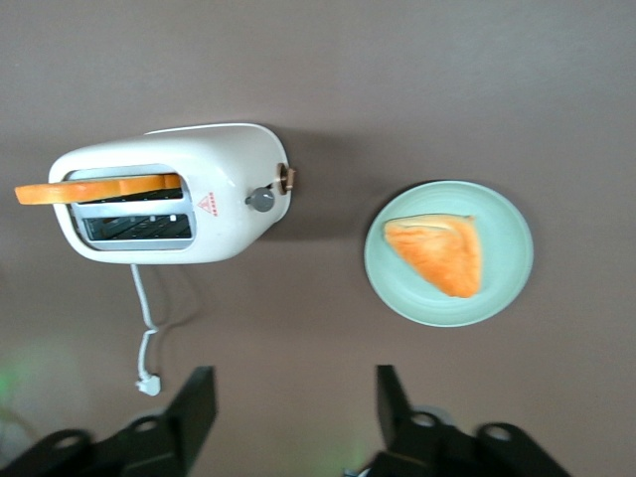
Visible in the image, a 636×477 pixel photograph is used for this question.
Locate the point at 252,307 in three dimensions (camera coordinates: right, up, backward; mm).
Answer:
(-108, -106, -596)

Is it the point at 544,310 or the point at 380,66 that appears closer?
the point at 380,66

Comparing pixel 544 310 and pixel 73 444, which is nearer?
pixel 73 444

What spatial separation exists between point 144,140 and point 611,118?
48.9 cm

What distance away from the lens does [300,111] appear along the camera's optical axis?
0.477 m

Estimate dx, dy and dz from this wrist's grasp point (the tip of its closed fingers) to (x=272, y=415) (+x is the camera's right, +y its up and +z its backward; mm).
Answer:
(-77, -256, -513)

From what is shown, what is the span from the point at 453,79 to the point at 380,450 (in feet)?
1.912

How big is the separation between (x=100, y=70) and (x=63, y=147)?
0.456 ft

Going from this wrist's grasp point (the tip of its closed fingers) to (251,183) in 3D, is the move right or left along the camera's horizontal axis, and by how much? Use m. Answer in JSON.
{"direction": "left", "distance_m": 0.061}

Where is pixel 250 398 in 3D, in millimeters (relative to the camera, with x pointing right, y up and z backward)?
(-124, -279, -665)

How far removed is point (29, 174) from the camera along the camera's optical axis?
599mm

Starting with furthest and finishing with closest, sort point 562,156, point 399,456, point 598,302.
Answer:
point 598,302 → point 562,156 → point 399,456

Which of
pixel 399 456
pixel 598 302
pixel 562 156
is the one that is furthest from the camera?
pixel 598 302

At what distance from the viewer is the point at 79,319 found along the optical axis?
0.687m

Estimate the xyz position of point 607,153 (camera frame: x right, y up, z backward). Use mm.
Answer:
(318, 96, -423)

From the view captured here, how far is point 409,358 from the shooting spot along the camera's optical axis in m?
0.569

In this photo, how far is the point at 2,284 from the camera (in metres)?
0.698

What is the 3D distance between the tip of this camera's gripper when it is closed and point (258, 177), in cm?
27.9

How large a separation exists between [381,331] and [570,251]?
0.880 feet

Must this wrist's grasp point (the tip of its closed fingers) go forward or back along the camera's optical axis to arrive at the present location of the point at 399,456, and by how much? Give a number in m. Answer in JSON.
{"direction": "back", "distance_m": 0.074}

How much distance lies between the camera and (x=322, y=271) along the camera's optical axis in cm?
54.9

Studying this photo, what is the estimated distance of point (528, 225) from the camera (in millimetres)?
467

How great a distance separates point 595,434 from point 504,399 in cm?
13.5

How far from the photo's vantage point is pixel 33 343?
737 millimetres

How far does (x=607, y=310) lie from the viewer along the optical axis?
1.585 ft

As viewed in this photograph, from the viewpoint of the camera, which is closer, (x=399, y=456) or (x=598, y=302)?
(x=399, y=456)

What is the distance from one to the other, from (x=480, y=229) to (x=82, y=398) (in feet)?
2.656
